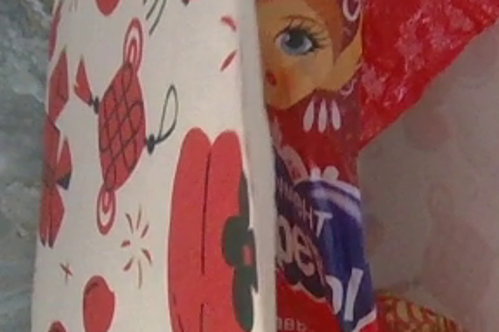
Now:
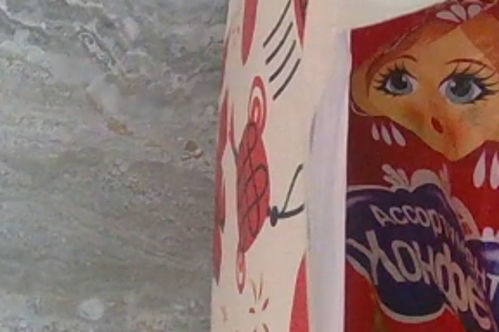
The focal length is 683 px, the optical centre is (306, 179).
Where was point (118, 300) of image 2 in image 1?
out of view
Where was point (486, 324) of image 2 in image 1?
moved
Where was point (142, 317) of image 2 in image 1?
out of view
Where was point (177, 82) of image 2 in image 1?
out of view
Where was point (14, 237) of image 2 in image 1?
out of view
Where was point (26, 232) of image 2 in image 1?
out of view
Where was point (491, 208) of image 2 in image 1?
moved
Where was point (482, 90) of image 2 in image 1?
moved
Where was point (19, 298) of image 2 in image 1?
out of view
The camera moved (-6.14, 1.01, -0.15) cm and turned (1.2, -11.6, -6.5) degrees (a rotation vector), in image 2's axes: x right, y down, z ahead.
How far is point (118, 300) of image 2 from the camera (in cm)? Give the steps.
Match in image 1: out of view, so can't triangulate
Depth by eye: about 30.6 cm
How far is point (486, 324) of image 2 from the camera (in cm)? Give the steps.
Match in image 1: it moved, so can't triangulate
Depth by eye: about 17.2 cm
